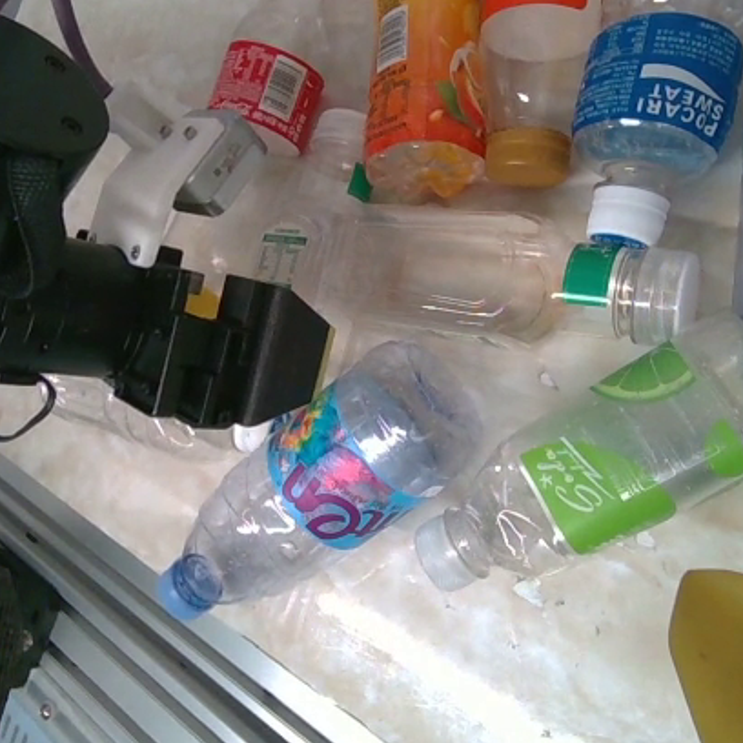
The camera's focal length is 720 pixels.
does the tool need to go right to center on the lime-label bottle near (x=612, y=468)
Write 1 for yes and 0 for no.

1

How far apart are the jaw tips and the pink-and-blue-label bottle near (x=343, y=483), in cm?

The pink-and-blue-label bottle near (x=343, y=483) is 22.0 cm away.

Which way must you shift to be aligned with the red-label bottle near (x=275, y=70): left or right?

My answer: left.

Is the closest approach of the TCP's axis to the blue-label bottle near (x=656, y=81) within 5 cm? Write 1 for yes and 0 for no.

0

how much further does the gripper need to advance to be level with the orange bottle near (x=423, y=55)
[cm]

Still 30.1 cm.

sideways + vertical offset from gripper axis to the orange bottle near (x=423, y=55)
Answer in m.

Aligning the claw with the orange bottle near (x=423, y=55) in the gripper's own frame takes 0.041 m right and 0.044 m up.

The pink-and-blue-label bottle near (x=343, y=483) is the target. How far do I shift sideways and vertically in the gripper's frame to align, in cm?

Aligning the claw with the pink-and-blue-label bottle near (x=343, y=483) in the end effector's frame takes 0.1 cm right and 12.1 cm down.

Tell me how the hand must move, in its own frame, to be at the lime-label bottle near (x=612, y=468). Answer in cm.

In gripper coordinates, the offset from the fingertips to the lime-label bottle near (x=612, y=468) is 10.0 cm right, 8.6 cm down and 14.7 cm forward.

